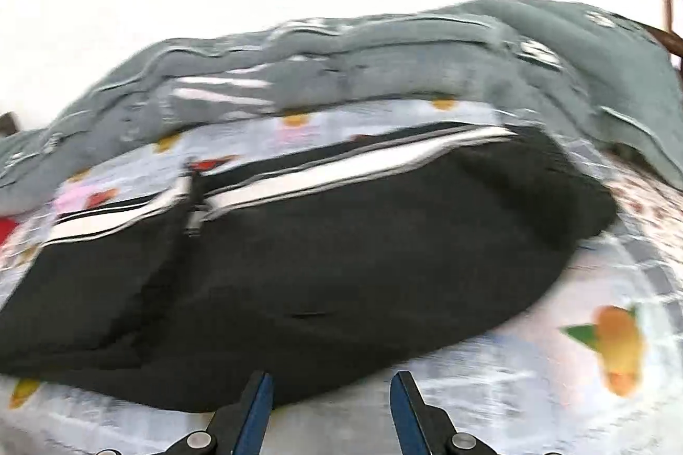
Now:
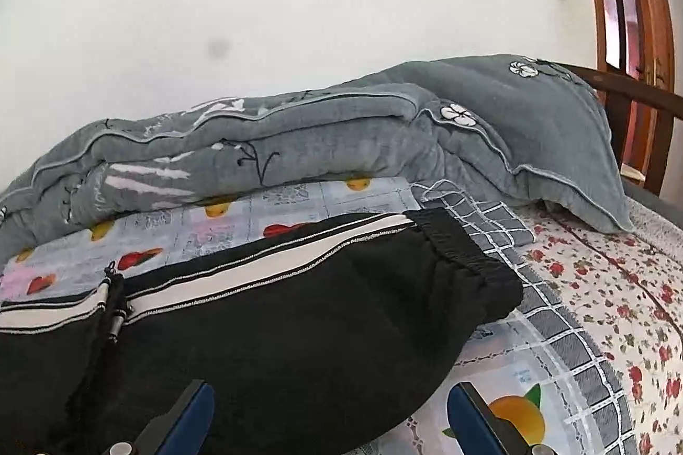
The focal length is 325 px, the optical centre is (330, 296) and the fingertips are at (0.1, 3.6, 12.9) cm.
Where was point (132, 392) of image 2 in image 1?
[214, 283]
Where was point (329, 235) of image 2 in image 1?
[429, 138]
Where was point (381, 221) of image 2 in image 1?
[481, 130]
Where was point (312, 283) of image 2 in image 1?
[415, 182]
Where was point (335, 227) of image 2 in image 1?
[434, 132]
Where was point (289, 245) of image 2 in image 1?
[388, 144]
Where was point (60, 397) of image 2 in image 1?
[129, 293]
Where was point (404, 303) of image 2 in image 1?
[514, 205]
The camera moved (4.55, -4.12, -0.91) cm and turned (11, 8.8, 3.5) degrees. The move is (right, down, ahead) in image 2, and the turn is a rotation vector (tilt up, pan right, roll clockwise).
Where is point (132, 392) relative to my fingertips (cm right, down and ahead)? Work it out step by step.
In image 1: (214, 283)
Lens distortion: too large to triangulate
Depth: about 20.7 cm
Right of the camera: about -15.2 cm
Down from the camera: about 7.3 cm
Offset = (right, down, depth) - fingertips = (-15.2, 7.3, 20.7) - (0.1, 3.6, 12.9) = (-15.3, 3.7, 7.8) cm
Would closing now pinch that exact spot? no
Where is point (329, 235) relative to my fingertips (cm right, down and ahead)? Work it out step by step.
In image 1: (429, 138)
Lens distortion: too large to triangulate
Depth: about 33.8 cm
Right of the camera: about -0.1 cm
Down from the camera: about -6.5 cm
Offset = (right, down, depth) - fingertips = (-0.1, -6.5, 33.8) - (0.1, 3.6, 12.9) = (-0.2, -10.1, 20.9) cm
Would closing now pinch that exact spot? no
